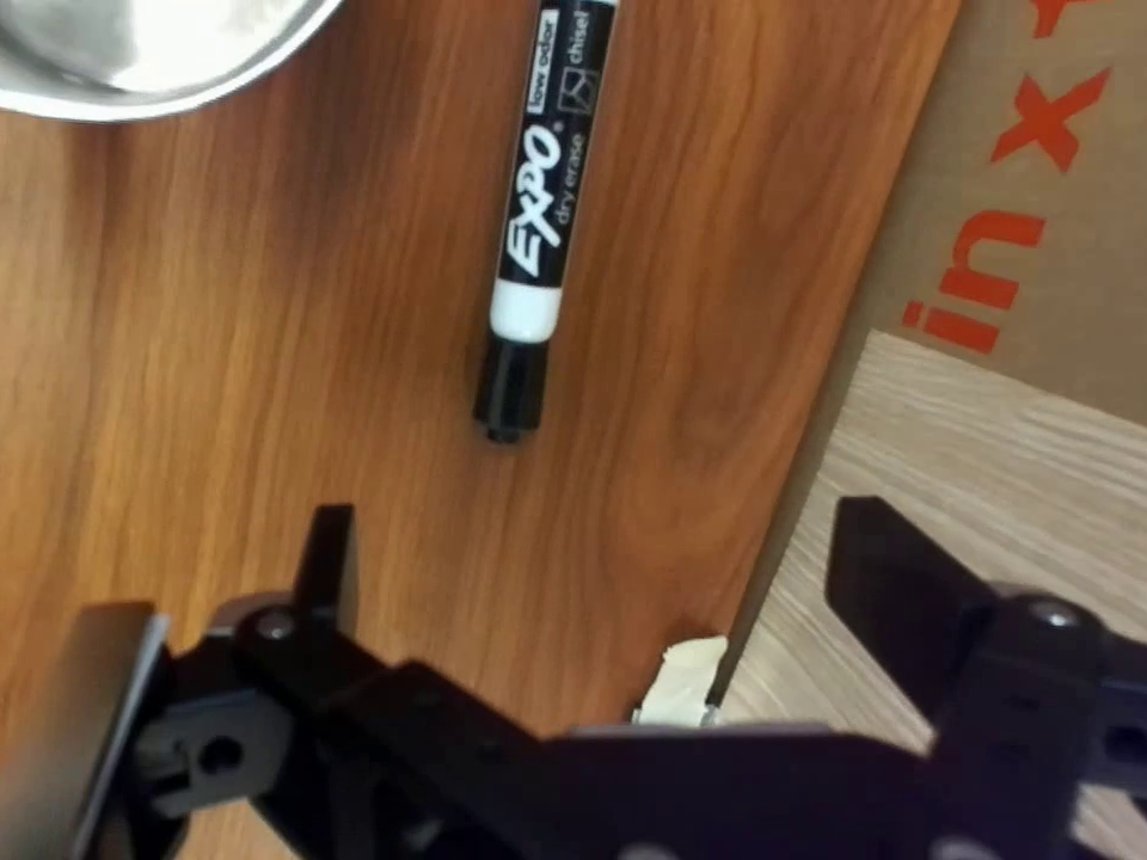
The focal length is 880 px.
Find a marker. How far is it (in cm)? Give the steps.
Position in the image: (511, 338)
Edges: (507, 212), (574, 224)
Span in pixels = √((574 − 507)² + (224 − 212)²) = 68 px
Actual span ≈ 1.6 cm
Distance from the camera = focal length × actual span ÷ span in pixels = 880 × 1.6 ÷ 68 = 20.7 cm
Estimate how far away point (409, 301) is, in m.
0.218
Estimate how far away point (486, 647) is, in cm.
25.6
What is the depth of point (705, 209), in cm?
22.0
